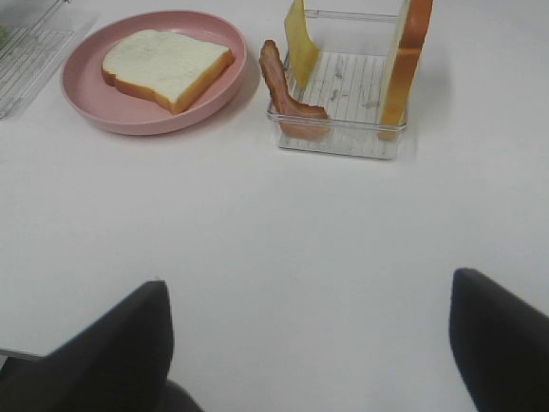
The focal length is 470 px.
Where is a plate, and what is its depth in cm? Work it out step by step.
Location: (117, 111)
Opposite edges: (63, 88), (246, 57)
Size in pixels = sqrt((246 - 63)^2 + (88 - 57)^2) = 186 px
True size ≈ 19.7 cm
Depth = focal length * true size / size in pixels = 470 * 19.7 / 186 = 49.8 cm
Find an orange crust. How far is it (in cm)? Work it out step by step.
Location: (410, 49)
Opposite edges: (397, 49), (419, 54)
Size in pixels = sqrt((419 - 397)^2 + (54 - 49)^2) = 23 px
True size ≈ 1.9 cm
Depth = focal length * true size / size in pixels = 470 * 1.9 / 23 = 38.8 cm
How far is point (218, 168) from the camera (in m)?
0.47
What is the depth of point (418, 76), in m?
0.55
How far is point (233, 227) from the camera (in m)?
0.42
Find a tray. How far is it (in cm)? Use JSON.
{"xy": [353, 40], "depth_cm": 57.1}
